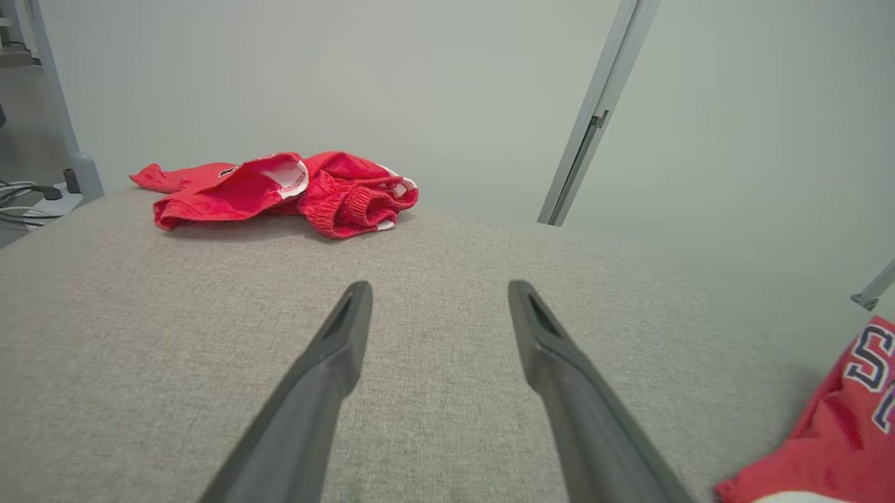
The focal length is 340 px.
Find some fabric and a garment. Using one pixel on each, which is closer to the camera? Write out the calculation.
Fabric: pixel (333, 187), depth ~ 32.8 cm
Garment: pixel (809, 458), depth ~ 19.0 cm
Depths: 19.0 < 32.8
Closer: garment
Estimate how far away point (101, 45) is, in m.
0.571
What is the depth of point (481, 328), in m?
0.255
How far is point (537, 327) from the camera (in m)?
0.084
